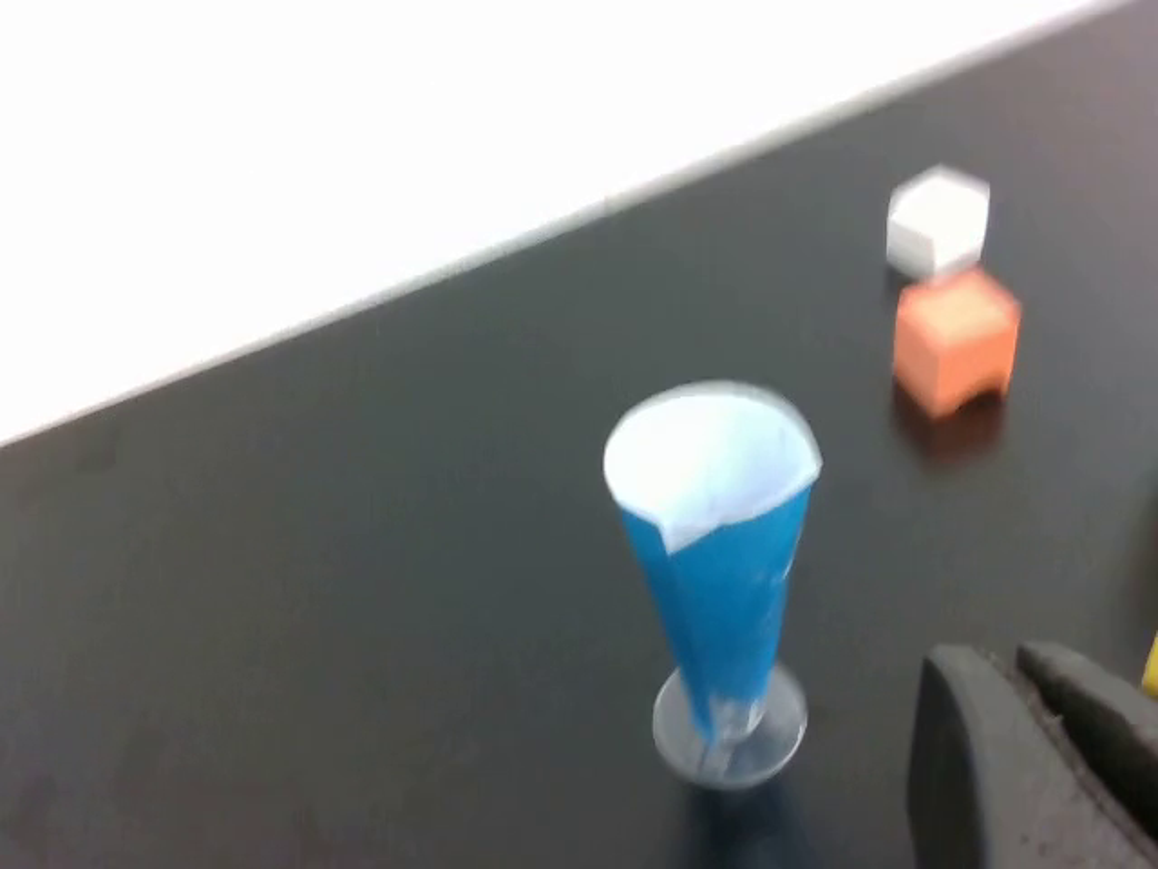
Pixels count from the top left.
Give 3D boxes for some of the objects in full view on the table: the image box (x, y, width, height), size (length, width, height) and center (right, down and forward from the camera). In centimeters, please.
1. blue glass: [604, 382, 216, 406], [5.6, 5.5, 13.2], [4.5, 5.5, 34.9] cm

